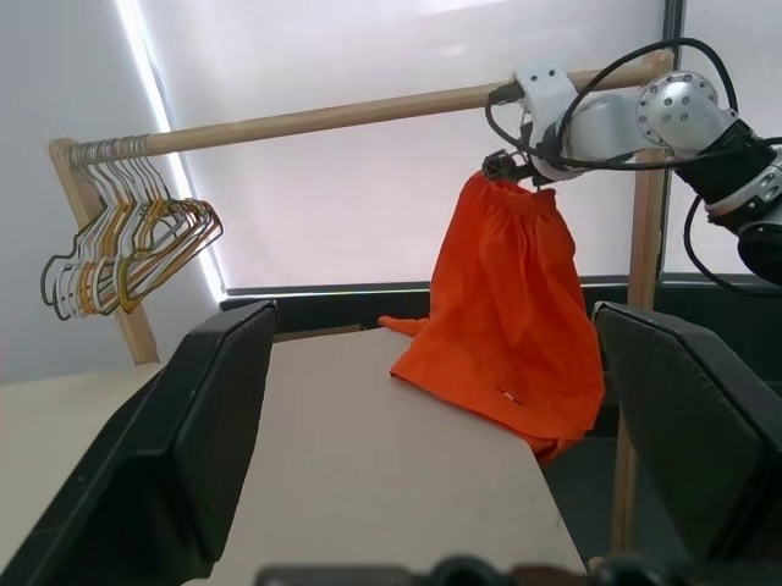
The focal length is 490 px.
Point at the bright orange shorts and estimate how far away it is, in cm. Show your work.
Position in the image: (507, 318)
Endpoints: (464, 408), (571, 236)
Size in pixels = √((571 − 464)² + (408 − 236)²) = 203 px
Physical size ≈ 24.4 cm
Distance from the camera = focal length × physical size / size in pixels = 490 × 24.4 / 203 = 58.9 cm
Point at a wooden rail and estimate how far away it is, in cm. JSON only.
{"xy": [368, 116], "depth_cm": 63.1}
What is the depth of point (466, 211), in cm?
63.4
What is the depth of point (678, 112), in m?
0.36
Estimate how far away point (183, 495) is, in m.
0.06
